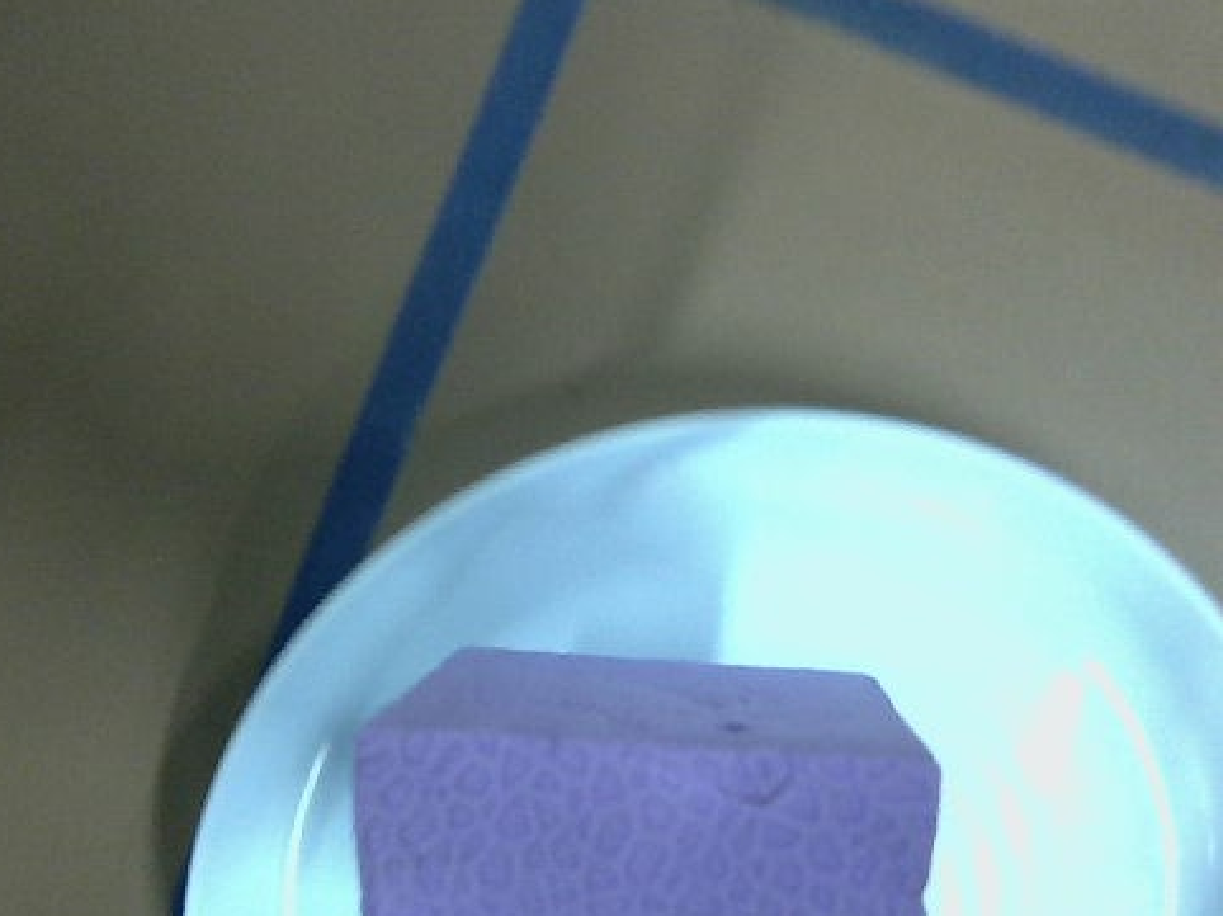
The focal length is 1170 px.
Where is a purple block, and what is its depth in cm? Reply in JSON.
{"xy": [645, 871], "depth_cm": 12.1}
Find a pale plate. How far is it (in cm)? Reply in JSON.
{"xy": [1130, 896], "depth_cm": 20.8}
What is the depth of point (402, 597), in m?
0.192
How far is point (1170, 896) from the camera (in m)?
0.207
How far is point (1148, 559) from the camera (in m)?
0.187
